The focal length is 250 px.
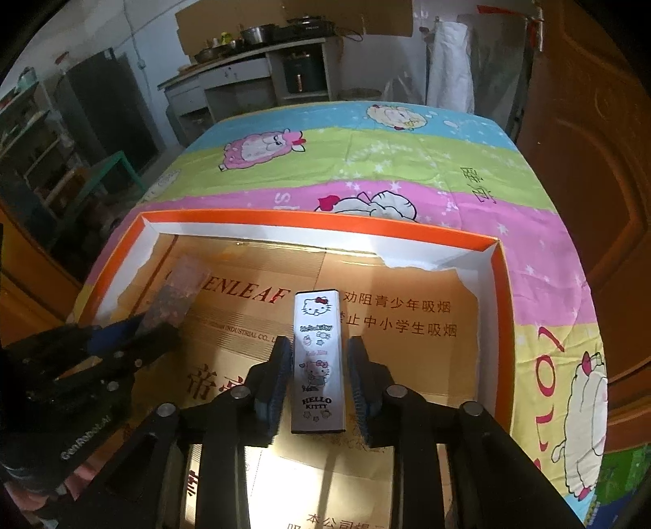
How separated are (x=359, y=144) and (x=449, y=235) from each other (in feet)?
0.588

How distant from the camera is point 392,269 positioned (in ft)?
0.513

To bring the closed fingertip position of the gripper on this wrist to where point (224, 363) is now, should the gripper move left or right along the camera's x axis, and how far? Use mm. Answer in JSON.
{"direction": "left", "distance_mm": 58}

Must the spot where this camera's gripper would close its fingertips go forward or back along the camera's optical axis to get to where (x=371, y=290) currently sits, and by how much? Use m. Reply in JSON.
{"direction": "forward", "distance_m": 0.022}

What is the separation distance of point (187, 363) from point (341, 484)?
114 millimetres

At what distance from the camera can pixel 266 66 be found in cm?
101.7

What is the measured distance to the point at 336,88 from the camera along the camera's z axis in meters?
1.247

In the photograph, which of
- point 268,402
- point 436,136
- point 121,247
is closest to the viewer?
point 268,402

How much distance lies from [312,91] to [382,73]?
1.780 feet

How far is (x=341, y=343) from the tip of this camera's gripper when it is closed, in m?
0.011

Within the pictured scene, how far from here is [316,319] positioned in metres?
0.131

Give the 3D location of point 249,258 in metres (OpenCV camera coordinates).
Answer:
(-0.052, -0.015, 0.179)

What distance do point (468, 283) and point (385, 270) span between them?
0.183 ft

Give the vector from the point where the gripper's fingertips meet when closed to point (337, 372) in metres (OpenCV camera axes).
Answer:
(0.006, 0.008, -0.017)

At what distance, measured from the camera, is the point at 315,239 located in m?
0.168

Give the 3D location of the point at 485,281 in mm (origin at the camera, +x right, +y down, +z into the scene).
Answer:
(100, 1, 130)

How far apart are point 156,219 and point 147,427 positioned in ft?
0.683

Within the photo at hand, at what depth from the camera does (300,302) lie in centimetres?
14.0

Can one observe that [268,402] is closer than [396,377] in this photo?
Yes

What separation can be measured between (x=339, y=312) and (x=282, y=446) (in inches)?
3.08

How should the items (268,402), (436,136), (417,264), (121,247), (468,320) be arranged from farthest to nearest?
(436,136) > (121,247) > (417,264) > (468,320) > (268,402)

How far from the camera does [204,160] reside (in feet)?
0.996

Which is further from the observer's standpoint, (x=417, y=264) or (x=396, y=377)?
(x=417, y=264)

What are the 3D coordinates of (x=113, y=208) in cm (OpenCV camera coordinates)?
(-167.5, -56.8, 145.4)

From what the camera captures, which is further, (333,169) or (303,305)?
(333,169)

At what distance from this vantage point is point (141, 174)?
1818 mm

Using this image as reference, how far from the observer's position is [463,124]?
28.4cm
